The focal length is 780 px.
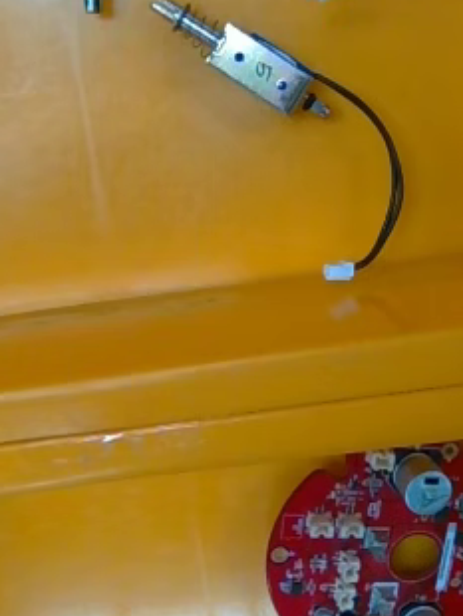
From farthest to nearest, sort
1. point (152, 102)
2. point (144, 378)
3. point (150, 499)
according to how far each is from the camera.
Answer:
point (150, 499)
point (152, 102)
point (144, 378)

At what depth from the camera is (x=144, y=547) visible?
0.289m

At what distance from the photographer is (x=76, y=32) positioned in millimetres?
245

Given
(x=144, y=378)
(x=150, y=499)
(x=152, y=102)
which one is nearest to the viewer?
(x=144, y=378)

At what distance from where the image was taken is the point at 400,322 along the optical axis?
20.8 cm

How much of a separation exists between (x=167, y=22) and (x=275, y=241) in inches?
2.97

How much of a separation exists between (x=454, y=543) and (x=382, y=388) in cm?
10.7

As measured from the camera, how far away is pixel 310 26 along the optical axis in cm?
24.0

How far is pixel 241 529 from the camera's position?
11.22 inches

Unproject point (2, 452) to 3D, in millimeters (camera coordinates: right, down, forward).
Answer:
(-61, 39, 212)

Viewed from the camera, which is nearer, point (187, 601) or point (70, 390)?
point (70, 390)

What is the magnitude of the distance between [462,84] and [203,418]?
13.1cm

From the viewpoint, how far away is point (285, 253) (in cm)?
25.9

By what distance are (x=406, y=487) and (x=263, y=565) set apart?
7.0 cm

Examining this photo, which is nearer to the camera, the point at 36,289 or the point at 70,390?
the point at 70,390

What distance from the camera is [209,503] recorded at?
0.928 feet

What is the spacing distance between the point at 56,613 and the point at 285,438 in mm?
148

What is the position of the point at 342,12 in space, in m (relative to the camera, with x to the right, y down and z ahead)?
(0.034, -0.090, 0.238)

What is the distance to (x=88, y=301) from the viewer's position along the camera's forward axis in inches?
10.50

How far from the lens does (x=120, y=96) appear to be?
0.249 metres

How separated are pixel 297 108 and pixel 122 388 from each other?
0.098 m

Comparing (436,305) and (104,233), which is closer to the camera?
(436,305)

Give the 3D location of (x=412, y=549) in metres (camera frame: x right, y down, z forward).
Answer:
(0.066, 0.088, 0.278)
